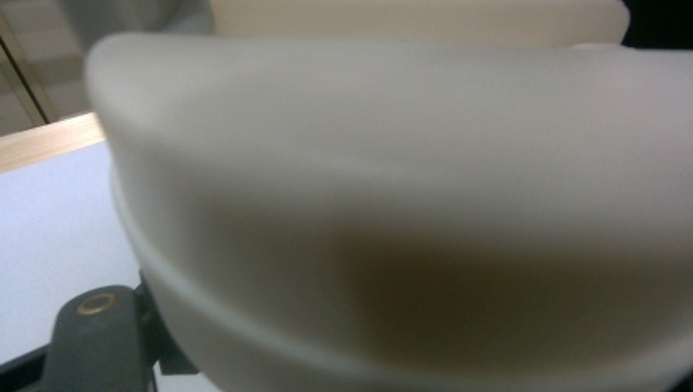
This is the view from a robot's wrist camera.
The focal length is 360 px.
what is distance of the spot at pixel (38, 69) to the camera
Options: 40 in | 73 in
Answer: 40 in
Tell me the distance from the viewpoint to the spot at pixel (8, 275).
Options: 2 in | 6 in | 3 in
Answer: 6 in
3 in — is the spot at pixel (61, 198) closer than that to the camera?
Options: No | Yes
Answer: No
